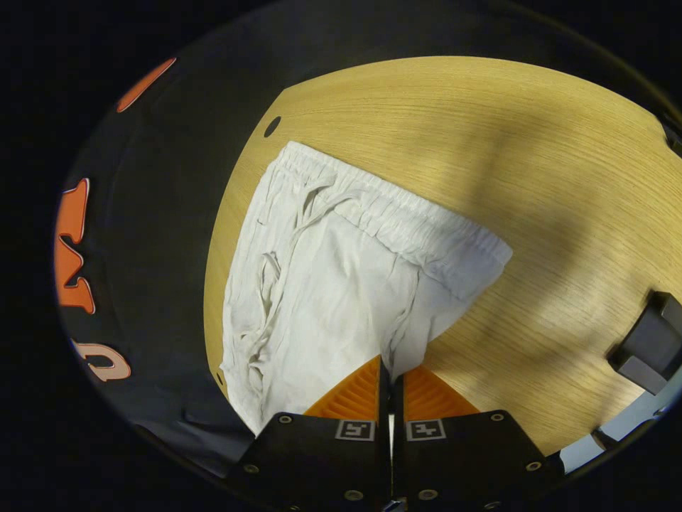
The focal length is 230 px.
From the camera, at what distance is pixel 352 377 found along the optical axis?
4.26 inches

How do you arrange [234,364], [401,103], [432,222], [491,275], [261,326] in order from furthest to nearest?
1. [234,364]
2. [261,326]
3. [401,103]
4. [432,222]
5. [491,275]

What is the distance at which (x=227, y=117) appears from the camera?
1.372ft

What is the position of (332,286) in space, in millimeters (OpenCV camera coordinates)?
(-7, 29, 190)

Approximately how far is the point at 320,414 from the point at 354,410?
0.60 inches

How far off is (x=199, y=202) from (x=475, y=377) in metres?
0.647

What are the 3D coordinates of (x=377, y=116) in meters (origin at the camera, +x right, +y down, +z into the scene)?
(0.029, -0.167, 0.195)

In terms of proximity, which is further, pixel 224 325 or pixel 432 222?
pixel 224 325

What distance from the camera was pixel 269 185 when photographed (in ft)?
0.997

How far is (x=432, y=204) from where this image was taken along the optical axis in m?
0.143

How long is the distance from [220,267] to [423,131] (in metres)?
0.481

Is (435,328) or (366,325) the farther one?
(366,325)

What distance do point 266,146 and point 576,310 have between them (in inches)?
19.52

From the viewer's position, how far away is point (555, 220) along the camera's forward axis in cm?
8.6

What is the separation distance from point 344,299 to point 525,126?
0.211 metres

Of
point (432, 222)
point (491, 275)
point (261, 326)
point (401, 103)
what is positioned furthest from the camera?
point (261, 326)

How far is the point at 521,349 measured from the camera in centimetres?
9.2

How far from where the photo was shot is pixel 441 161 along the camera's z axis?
0.144 metres

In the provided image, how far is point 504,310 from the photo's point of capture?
0.104 m

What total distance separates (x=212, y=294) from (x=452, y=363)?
22.46 inches

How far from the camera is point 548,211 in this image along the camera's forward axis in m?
0.089

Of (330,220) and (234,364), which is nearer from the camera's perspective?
(330,220)

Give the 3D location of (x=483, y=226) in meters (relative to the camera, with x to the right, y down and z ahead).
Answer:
(0.087, -0.022, 0.119)
